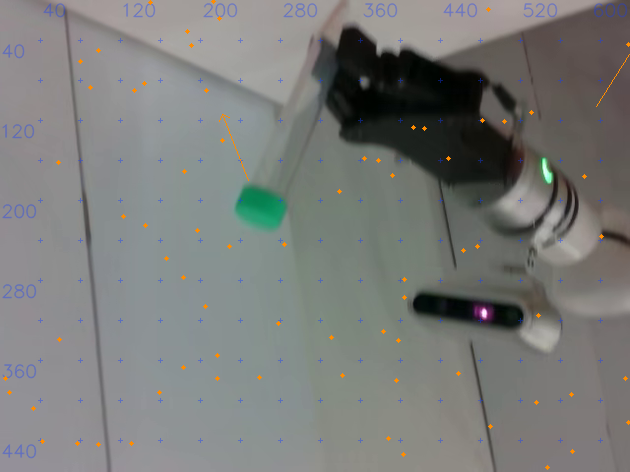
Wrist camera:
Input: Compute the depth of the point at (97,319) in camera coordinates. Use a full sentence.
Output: From the lens, the point at (97,319) is about 57 centimeters away.
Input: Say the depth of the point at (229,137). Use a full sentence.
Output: From the lens, the point at (229,137) is about 84 centimeters away.
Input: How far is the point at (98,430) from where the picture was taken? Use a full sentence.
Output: In this image, the depth of the point at (98,430) is roughly 55 centimeters.
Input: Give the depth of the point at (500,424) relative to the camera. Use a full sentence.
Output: The point at (500,424) lies at roughly 176 centimeters from the camera.
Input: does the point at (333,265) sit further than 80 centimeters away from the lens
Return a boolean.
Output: True
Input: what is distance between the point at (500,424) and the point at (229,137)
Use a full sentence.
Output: Going straight from the point at (500,424) to the point at (229,137) covers 134 centimeters.
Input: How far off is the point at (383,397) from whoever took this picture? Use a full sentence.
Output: The camera sees the point at (383,397) at a depth of 130 centimeters.
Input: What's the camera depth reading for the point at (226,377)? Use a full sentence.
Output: Seen from the camera, the point at (226,377) lies at a depth of 72 centimeters.
